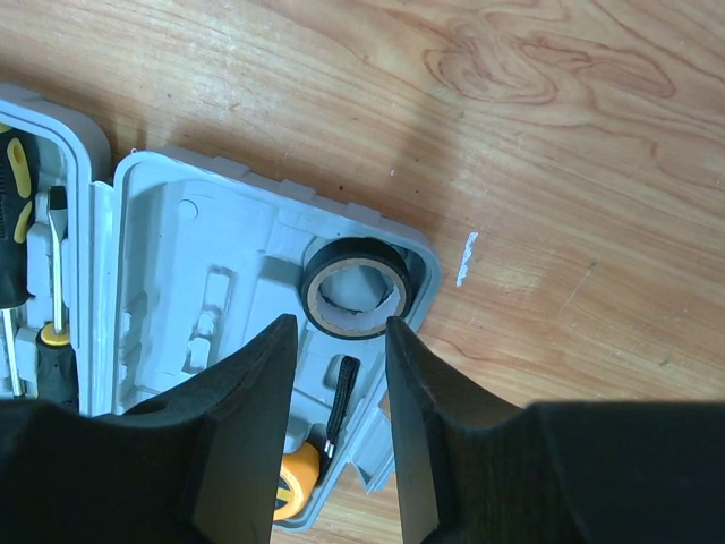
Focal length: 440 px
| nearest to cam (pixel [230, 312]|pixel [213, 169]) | Pixel [213, 169]. |
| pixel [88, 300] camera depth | 7.1 inches. |
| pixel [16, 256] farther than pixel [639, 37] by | 1.6 inches. |
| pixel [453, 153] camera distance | 6.3 inches. |
